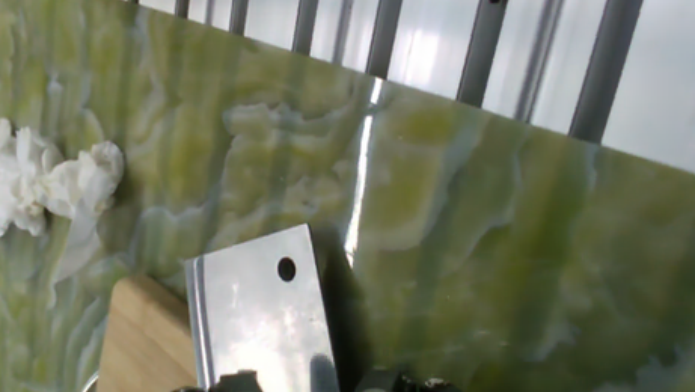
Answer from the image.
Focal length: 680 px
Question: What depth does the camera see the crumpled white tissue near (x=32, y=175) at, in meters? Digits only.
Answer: 0.399

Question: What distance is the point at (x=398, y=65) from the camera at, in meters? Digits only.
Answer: 0.245

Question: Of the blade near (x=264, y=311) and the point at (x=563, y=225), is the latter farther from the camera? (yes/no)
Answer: No

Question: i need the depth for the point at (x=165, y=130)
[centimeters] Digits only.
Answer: 33.7

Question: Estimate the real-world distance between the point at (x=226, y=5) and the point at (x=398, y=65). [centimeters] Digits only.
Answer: 9.8

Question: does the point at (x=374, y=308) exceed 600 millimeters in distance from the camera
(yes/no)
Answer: No

